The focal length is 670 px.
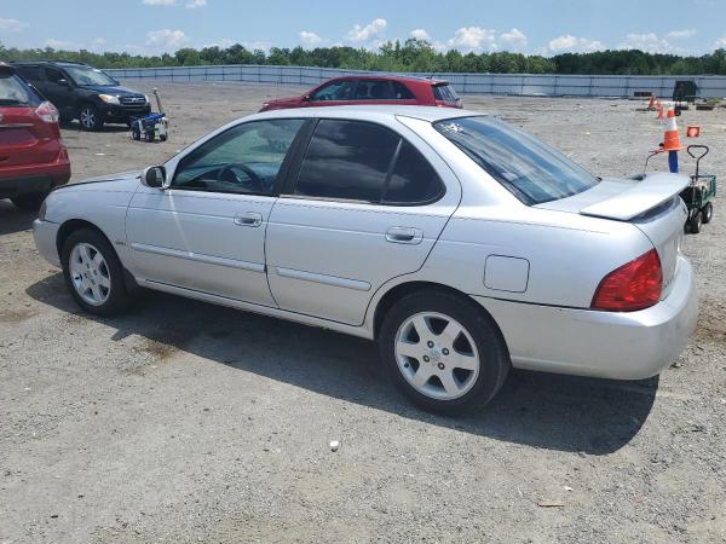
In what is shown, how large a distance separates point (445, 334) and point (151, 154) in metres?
11.5

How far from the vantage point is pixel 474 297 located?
345 centimetres

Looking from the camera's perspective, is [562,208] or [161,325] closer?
[562,208]

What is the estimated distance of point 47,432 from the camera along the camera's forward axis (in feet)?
11.8

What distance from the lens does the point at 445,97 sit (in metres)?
14.7

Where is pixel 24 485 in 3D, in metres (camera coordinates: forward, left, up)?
(3.15, 1.60, -1.01)

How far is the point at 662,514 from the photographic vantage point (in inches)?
115

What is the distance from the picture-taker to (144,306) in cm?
539

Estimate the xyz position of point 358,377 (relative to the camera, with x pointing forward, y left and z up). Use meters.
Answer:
(4.25, 0.03, -0.67)

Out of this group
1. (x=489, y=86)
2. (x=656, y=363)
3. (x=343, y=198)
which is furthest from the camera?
(x=489, y=86)

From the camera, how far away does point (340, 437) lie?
3553 millimetres

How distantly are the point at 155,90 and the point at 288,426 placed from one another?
14544 mm

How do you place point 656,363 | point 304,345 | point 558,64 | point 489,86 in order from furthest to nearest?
point 558,64 > point 489,86 > point 304,345 > point 656,363

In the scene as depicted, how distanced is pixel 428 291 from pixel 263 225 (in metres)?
1.19

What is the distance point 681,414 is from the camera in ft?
12.3

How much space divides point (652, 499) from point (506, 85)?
3840 centimetres

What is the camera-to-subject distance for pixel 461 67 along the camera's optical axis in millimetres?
70311

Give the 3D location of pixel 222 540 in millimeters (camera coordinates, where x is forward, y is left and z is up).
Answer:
(2785, 589, -1124)

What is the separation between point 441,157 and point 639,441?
1831 mm

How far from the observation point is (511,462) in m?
3.32

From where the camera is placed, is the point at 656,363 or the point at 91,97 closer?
the point at 656,363

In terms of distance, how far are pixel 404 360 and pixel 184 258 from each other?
1.78 m

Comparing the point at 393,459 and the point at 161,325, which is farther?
the point at 161,325
